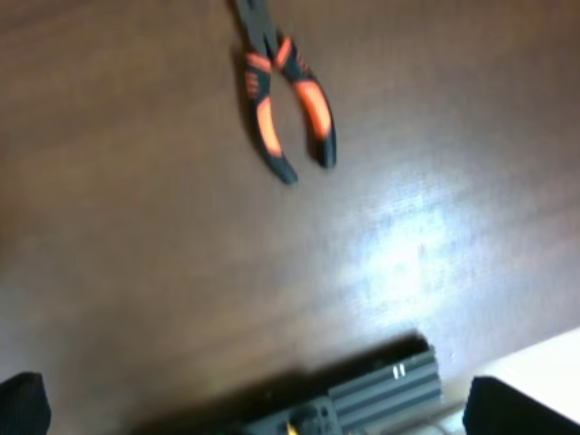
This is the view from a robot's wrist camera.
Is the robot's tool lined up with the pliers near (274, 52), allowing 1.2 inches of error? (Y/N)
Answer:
N
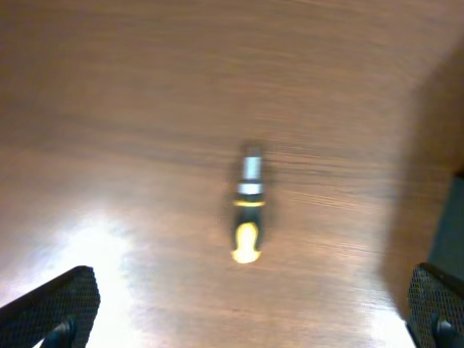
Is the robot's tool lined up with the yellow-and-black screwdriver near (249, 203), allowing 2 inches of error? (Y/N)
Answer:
N
